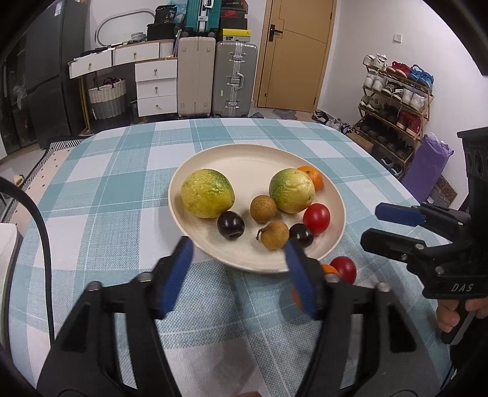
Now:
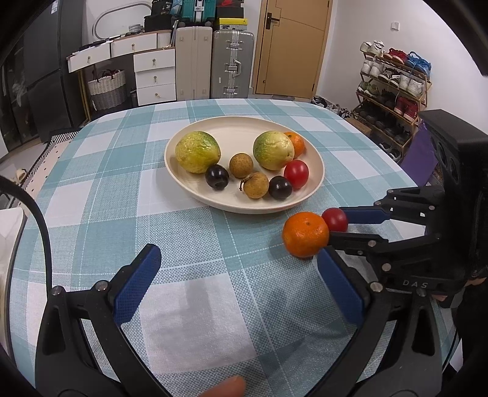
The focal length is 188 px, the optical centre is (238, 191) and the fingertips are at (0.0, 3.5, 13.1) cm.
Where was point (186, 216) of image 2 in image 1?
[196, 271]
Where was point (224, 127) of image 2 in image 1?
[233, 156]
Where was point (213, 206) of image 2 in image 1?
[228, 263]
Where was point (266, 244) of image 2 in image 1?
[286, 302]
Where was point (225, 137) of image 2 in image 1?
[235, 170]
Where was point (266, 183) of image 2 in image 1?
[286, 233]
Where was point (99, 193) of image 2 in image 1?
[94, 234]
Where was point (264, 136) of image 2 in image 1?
[283, 177]
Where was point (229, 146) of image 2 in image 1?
[240, 179]
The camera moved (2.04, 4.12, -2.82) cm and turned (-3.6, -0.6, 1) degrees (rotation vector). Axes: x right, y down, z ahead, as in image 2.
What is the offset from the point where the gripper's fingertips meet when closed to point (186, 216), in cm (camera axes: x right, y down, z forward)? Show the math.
Match in image 1: (196, 271)
Lens distortion: too large to triangulate
Depth by eye: about 20.6 cm
Right of the camera: about -6.0 cm
Down from the camera: about 2.8 cm
From the fingertips = (right, down, depth) - fingertips = (-6.0, 2.8, 20.6) - (0.0, 3.5, 13.1) = (-6.0, -0.7, 7.5) cm
Between the fingers? no
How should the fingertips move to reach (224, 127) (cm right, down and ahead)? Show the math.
Match in image 1: (233, 156)
Lens distortion: too large to triangulate
Depth by eye: about 32.7 cm
Right of the camera: about -2.7 cm
Down from the camera: about -11.5 cm
From the fingertips = (right, down, depth) - fingertips = (-2.7, -11.5, 32.7) - (0.0, 3.5, 13.1) = (-2.7, -15.0, 19.6) cm
Between the fingers? no
